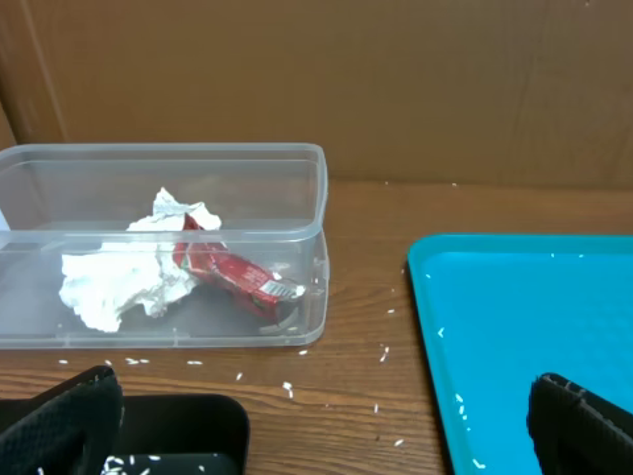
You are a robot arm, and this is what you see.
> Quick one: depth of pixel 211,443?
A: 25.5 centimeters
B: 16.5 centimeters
A
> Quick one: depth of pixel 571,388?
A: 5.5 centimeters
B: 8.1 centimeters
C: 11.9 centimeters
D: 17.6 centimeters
B
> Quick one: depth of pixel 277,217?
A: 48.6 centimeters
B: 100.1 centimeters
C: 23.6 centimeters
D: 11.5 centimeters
A
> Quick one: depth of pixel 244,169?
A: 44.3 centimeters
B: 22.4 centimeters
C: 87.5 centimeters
A
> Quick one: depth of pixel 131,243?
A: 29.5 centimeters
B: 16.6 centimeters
A
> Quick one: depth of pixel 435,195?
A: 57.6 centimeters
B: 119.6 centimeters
A
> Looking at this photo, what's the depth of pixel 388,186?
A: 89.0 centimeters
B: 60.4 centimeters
B
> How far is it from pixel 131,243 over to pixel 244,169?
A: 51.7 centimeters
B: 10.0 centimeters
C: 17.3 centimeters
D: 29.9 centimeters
C
